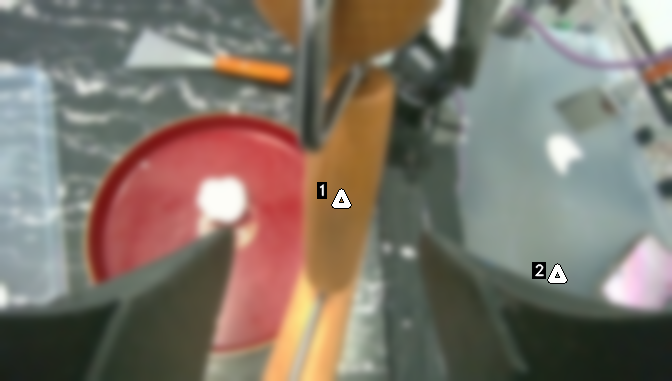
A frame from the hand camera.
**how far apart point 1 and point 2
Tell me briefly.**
Around 516mm, point to point.

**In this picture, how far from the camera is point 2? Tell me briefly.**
It's about 484mm away.

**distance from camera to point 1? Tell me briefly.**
Around 97mm.

